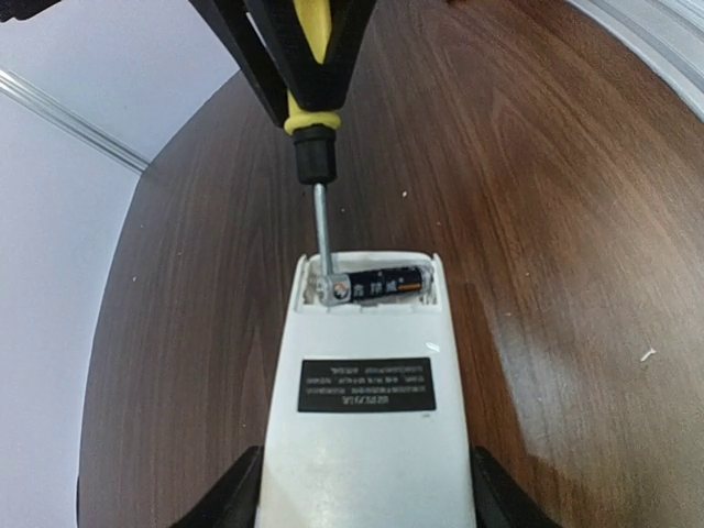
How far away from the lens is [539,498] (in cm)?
10.3

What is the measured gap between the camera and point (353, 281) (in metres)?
0.13

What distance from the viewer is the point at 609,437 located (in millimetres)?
98

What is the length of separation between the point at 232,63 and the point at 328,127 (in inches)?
22.59

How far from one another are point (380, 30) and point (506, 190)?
239mm

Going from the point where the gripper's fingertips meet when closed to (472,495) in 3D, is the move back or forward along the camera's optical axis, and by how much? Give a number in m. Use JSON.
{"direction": "back", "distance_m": 0.018}

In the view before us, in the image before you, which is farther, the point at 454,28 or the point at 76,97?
the point at 76,97

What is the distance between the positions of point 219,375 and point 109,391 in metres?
0.26

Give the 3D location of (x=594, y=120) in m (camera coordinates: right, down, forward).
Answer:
(0.111, -0.073, 0.142)

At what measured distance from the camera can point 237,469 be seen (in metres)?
0.08

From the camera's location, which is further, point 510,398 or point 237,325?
point 237,325

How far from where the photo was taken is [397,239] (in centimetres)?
18.6

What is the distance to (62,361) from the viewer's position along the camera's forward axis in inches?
17.16

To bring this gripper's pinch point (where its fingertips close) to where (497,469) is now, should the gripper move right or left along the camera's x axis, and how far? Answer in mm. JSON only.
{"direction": "right", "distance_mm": 32}

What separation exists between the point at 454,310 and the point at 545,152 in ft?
0.28

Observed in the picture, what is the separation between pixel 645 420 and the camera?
0.303 feet

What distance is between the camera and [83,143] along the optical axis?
58.5 centimetres

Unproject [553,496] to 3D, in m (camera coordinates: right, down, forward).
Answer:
(0.067, 0.077, 0.101)

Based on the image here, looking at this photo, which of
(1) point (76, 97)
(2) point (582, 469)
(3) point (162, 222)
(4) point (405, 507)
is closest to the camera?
(4) point (405, 507)

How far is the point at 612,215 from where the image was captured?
0.409 feet

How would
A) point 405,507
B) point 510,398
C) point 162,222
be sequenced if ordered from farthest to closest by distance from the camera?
point 162,222
point 510,398
point 405,507

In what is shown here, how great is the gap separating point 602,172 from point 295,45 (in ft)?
0.43

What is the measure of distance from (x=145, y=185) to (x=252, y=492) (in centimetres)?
67.8

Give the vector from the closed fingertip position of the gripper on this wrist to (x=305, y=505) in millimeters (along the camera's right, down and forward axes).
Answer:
(-14, 0, -19)

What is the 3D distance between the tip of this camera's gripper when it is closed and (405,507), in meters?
0.03

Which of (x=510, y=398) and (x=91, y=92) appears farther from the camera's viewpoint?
(x=91, y=92)

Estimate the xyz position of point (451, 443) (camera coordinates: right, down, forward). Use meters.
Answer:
(0.022, 0.042, 0.084)
